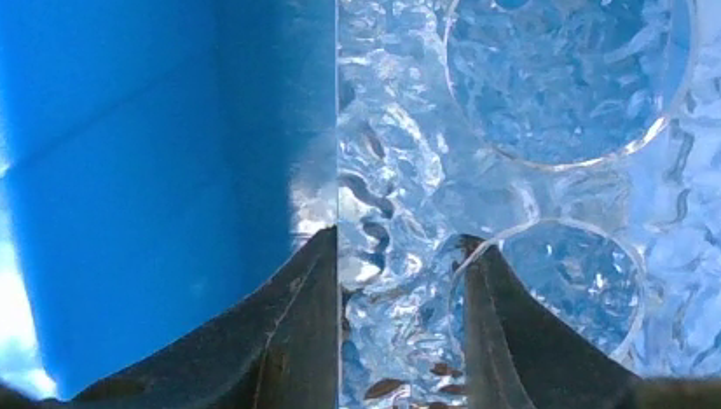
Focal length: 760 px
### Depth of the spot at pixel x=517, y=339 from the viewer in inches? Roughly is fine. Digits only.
4

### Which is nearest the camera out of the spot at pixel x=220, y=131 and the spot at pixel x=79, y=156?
spot at pixel x=79, y=156

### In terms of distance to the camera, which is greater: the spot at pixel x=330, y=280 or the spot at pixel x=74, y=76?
spot at pixel x=74, y=76

